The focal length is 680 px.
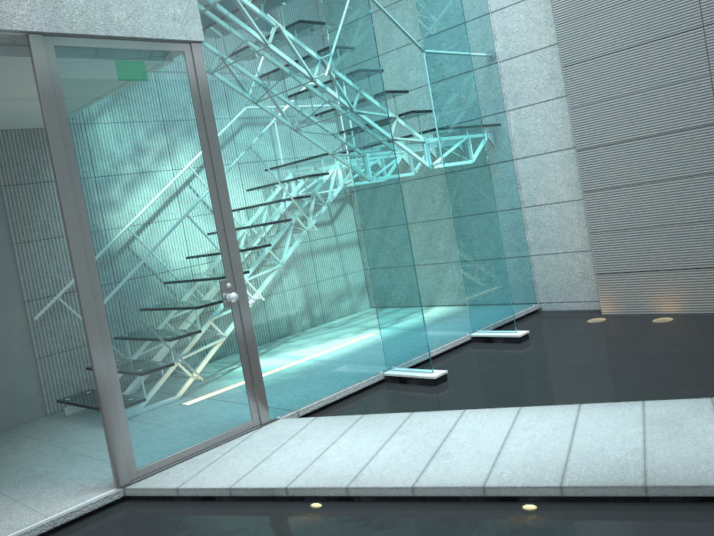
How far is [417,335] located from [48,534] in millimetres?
2161

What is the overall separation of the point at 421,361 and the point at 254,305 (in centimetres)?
110

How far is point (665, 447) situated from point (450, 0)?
3.29 m

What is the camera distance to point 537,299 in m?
5.66

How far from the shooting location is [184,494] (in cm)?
299

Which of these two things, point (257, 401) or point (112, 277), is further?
point (257, 401)

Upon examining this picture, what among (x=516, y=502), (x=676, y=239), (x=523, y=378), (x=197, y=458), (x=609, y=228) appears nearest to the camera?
(x=516, y=502)

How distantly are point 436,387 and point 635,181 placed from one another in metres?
2.11

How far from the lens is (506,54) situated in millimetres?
5433

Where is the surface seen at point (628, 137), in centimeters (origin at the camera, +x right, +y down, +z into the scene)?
(190, -92, 470)

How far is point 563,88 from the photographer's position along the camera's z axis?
515cm

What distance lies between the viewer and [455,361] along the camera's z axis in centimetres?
451

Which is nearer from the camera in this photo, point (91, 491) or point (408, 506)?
point (408, 506)

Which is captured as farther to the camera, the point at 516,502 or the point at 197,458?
the point at 197,458

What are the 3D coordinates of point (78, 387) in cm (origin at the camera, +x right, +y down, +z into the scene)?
(-200, 86, 498)

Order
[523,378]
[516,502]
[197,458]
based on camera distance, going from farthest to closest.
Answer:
[523,378] > [197,458] > [516,502]

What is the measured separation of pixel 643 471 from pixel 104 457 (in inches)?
104

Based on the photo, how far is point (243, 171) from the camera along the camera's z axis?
145 inches

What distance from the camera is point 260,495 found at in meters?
2.83

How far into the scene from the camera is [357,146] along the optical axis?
418 cm

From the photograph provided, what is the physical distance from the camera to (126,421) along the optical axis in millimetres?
3164

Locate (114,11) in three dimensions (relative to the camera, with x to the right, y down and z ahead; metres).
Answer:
(-1.15, -1.21, 3.19)

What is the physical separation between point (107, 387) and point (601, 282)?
11.6 ft
